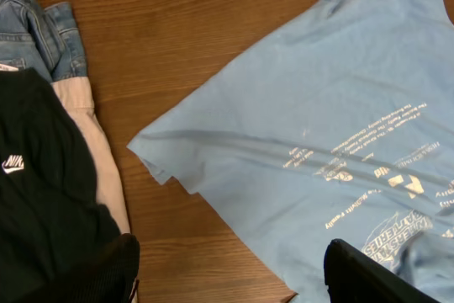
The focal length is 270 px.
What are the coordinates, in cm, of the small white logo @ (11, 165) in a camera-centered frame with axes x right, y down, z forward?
(-27.8, 1.6, 33.8)

